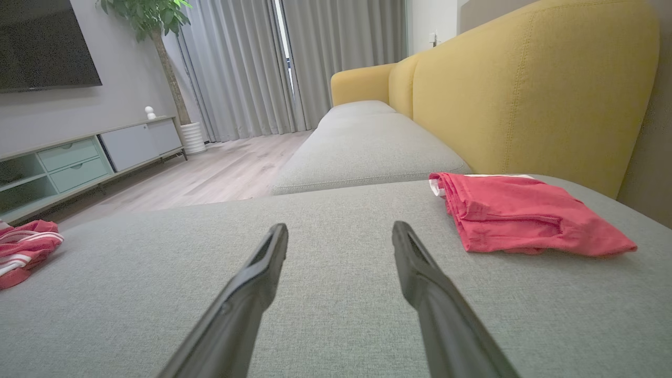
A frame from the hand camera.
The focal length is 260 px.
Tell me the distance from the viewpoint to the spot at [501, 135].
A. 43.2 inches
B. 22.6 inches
B. 22.6 inches
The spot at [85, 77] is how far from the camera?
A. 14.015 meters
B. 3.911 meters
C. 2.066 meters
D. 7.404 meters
C. 2.066 meters
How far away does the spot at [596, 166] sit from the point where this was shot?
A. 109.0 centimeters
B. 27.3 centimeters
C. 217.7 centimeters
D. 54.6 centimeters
D. 54.6 centimeters
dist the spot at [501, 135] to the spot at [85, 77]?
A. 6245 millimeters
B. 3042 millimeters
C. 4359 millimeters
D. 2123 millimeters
B. 3042 millimeters
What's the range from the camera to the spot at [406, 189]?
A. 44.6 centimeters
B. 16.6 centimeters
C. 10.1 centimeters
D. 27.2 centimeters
A. 44.6 centimeters
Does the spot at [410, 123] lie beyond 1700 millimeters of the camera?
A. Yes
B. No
B. No
